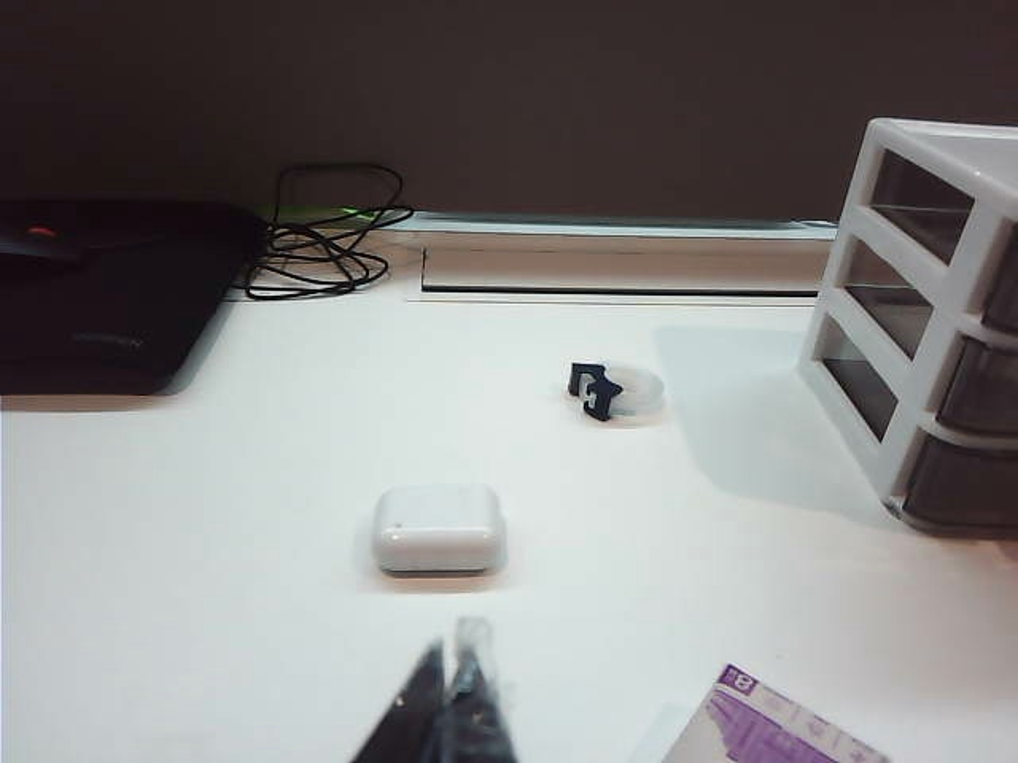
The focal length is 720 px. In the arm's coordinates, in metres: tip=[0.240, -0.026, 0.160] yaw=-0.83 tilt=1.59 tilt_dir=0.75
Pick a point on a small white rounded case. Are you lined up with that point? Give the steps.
Small white rounded case: at (439, 528)
Where the gripper would land if it went straight down: below the image
Offset right in the image ≈ -0.023 m
Offset up in the image ≈ 0.174 m
Image right, in the arm's axes = (cos(yaw), sin(yaw)) = (cos(-0.83), sin(-0.83)) = (0.675, -0.738)
Image up, in the arm's axes = (-sin(yaw), cos(yaw)) = (0.738, 0.675)
Move = offset right × image right + offset up × image up = -0.023 × (0.675, -0.738) + 0.174 × (0.738, 0.675) = (0.113, 0.134) m
New position = tip + move = (0.240, -0.026) + (0.113, 0.134) = (0.353, 0.108) m
Length of the move = √(0.113² + 0.134²) = 0.175 m
Lined up (within 0.02 m)? 0.175 ≥ 0.02, so no
